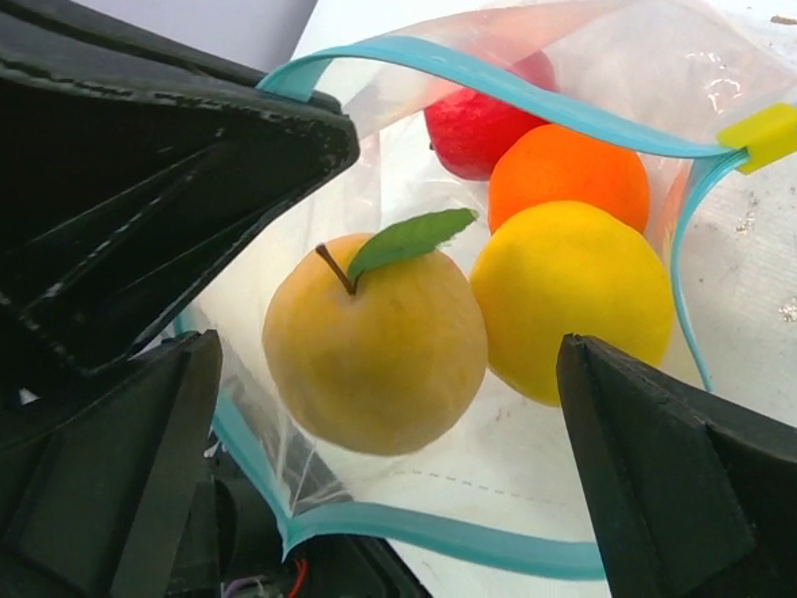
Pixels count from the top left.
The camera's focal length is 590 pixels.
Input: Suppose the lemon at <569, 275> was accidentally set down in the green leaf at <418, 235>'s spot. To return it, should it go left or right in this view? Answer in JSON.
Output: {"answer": "right"}
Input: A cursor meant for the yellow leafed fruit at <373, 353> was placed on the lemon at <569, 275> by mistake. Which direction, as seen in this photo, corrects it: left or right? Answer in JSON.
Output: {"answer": "left"}
